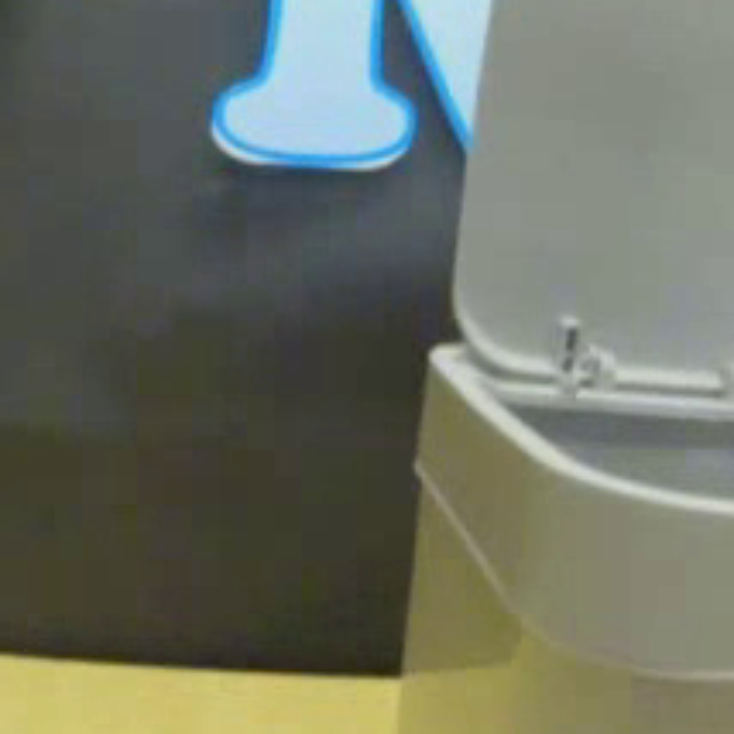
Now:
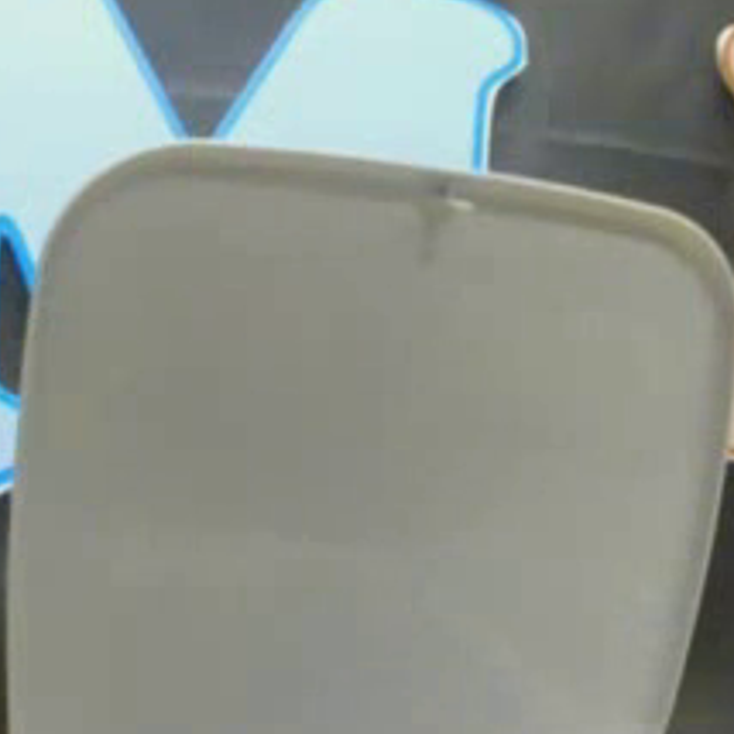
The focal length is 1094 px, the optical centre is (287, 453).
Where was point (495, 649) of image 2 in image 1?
out of view
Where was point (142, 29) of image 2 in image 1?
out of view
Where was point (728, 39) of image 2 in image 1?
out of view
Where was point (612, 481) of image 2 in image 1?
out of view
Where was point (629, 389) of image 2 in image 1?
out of view
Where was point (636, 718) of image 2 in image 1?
out of view
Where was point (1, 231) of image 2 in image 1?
out of view
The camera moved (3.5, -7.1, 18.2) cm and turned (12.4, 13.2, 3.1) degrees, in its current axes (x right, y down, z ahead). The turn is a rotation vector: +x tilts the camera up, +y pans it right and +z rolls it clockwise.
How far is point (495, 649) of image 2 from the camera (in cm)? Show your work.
Match in image 1: out of view, so can't triangulate
Depth by eye ≈ 32.0 cm
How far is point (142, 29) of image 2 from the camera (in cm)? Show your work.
Match in image 1: out of view, so can't triangulate
Depth by eye ≈ 55.5 cm
